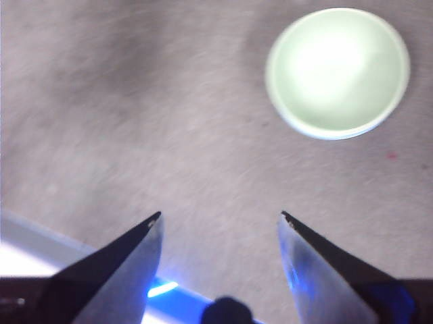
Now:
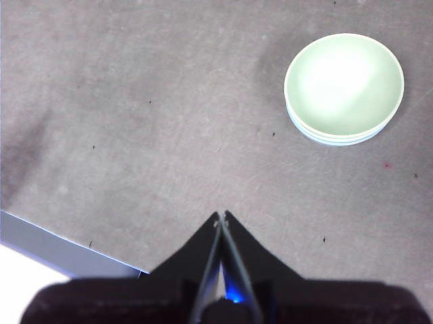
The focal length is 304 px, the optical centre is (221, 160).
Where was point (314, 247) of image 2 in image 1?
hidden
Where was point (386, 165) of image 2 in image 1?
[391, 156]
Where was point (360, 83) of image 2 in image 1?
[361, 63]
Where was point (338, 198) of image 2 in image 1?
[337, 194]
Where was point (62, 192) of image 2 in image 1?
[52, 192]
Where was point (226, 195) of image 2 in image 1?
[217, 193]
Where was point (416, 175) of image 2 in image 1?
[425, 167]
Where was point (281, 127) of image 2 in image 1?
[273, 116]
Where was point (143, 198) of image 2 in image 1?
[131, 198]
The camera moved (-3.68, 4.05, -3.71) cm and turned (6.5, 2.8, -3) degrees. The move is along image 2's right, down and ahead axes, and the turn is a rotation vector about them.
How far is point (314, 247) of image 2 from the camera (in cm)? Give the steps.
In image 1: hidden, so can't triangulate
Estimated depth ≈ 41.1 cm
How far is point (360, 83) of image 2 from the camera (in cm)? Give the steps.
In image 1: (361, 63)
Lens distortion: small
Corrected for the turn = (361, 63) rotated by (-6.5, -2.8, 3) degrees = (344, 108)
Disparity in y = 108 - 83 = 25 px
Pixels from centre = 108 - 160 = -52 px
Depth = (focal length × move down - pixels from centre × move ahead) / disparity = (304 × 4.05 - (-52) × (-3.71)) / 25 = (1231.2 - 192.92) / 25 = 1038.28 / 25 = 41.5 cm
